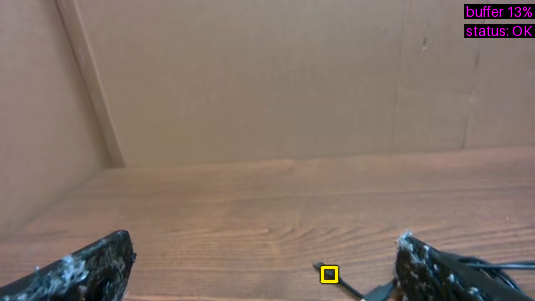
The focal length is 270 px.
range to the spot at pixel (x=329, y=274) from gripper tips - 10.3 inches
